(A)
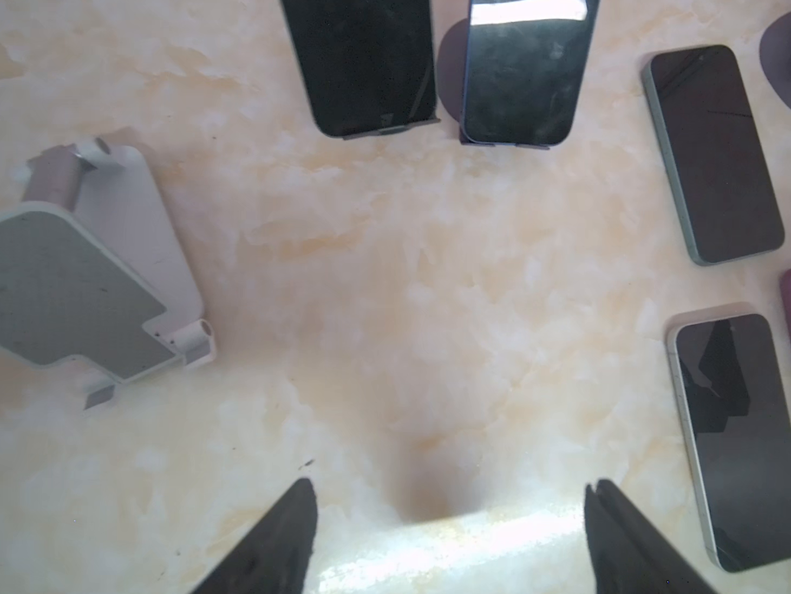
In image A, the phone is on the right.
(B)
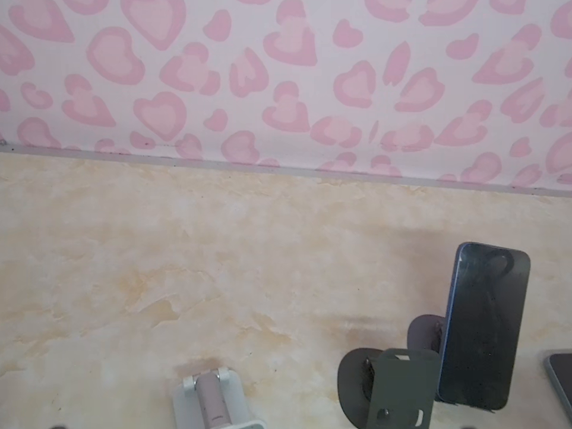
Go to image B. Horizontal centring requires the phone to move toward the left.
